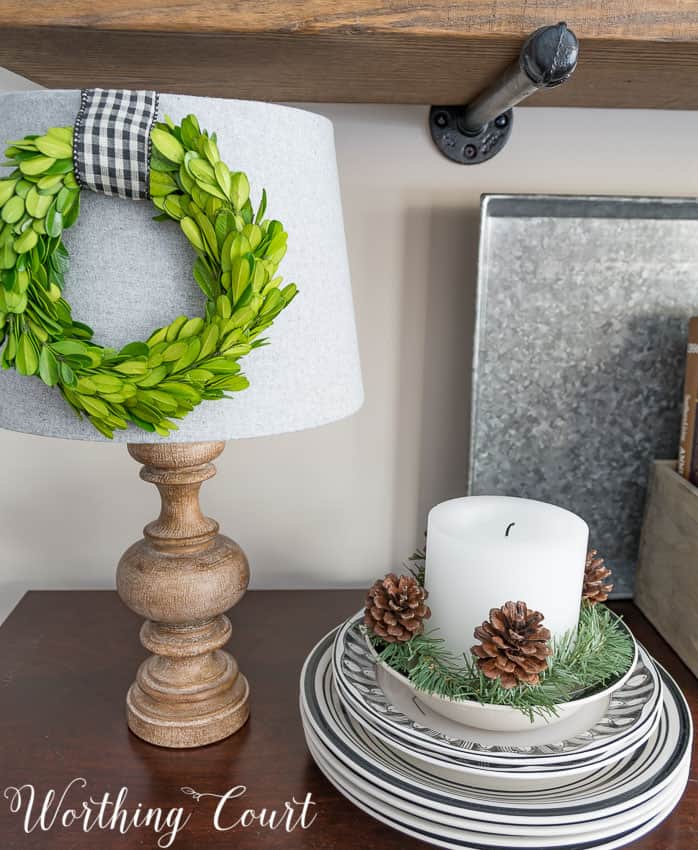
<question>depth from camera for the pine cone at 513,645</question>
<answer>0.770m</answer>
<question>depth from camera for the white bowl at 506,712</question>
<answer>0.785m</answer>
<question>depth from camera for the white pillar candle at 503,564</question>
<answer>0.802m</answer>
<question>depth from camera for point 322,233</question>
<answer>0.792m</answer>
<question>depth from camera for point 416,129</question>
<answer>1.058m</answer>
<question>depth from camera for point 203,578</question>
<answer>0.861m</answer>
